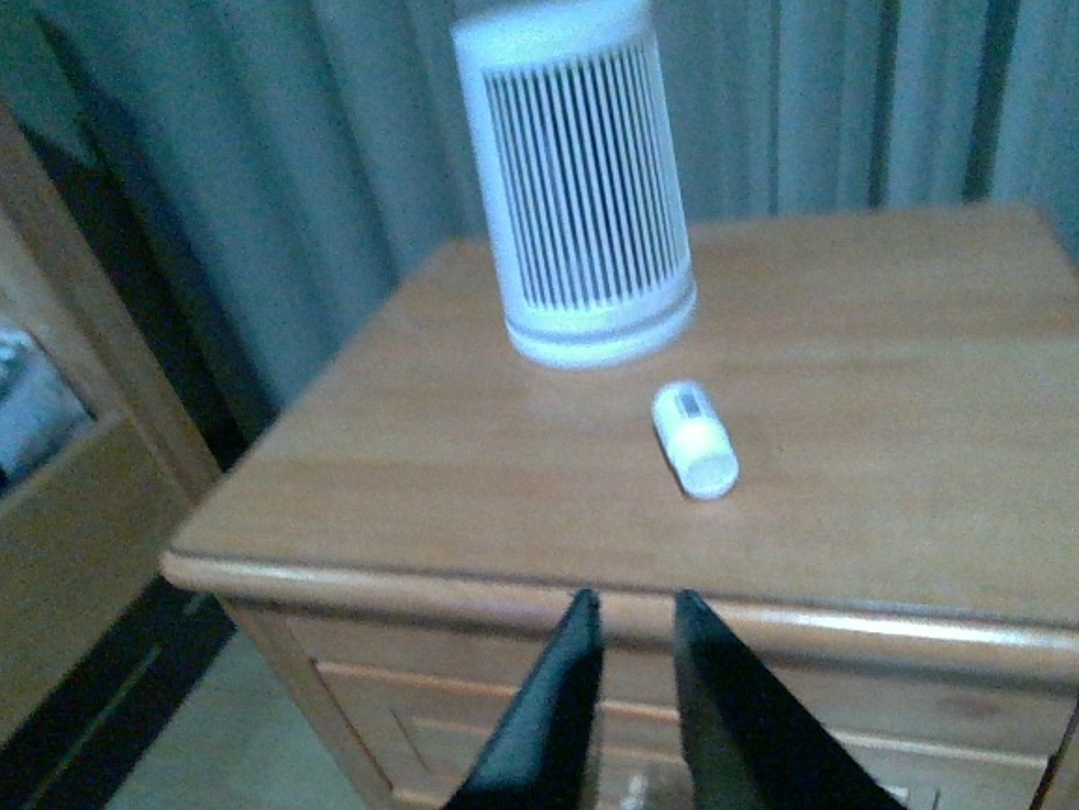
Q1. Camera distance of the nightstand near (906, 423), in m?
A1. 0.397 m

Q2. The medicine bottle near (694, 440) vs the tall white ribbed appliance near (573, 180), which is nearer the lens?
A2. The medicine bottle

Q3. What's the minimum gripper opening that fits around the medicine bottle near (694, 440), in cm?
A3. 3.2 cm

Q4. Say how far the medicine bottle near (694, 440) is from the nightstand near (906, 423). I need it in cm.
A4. 12.3 cm

